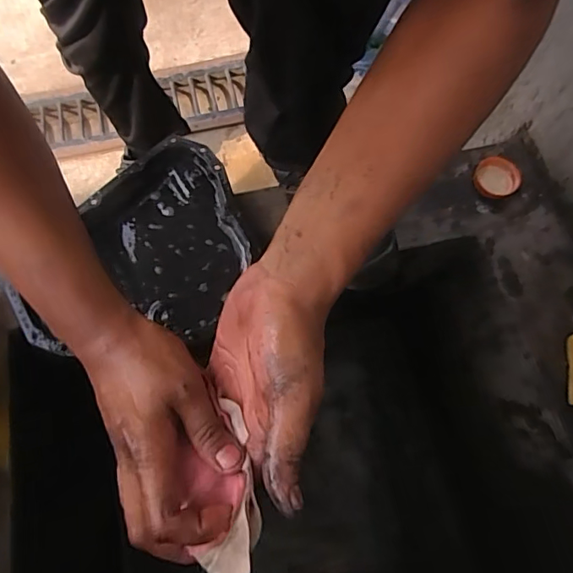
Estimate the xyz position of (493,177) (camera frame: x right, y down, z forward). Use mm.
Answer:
(266, -148, 684)

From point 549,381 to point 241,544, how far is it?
0.443m

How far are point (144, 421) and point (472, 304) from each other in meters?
0.546

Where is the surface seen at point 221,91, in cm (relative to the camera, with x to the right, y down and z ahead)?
(-18.8, -55.3, 136.7)

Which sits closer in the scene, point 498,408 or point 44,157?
point 44,157

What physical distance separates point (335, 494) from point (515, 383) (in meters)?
0.536

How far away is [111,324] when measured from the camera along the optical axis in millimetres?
327

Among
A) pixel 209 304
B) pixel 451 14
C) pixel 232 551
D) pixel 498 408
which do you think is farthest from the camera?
pixel 498 408

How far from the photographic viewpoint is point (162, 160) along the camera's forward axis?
2.166ft

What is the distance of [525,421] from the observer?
2.198 feet

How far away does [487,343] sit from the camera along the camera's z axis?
0.728 m

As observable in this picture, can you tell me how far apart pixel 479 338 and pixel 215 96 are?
98.3 cm

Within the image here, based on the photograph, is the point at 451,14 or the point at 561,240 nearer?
the point at 451,14

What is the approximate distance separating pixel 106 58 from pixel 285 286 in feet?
1.852

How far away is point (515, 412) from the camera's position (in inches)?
27.11

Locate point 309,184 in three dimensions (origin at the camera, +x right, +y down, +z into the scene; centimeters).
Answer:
(1.4, -6.8, 33.0)

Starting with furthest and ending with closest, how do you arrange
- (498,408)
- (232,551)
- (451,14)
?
(498,408) → (232,551) → (451,14)

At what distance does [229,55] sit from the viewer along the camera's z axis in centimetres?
135.2

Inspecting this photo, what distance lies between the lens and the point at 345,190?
313 millimetres

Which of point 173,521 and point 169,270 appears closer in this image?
point 173,521

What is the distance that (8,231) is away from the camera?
30.6 centimetres

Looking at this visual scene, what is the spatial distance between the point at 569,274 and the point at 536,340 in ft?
0.306

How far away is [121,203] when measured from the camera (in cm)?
63.6
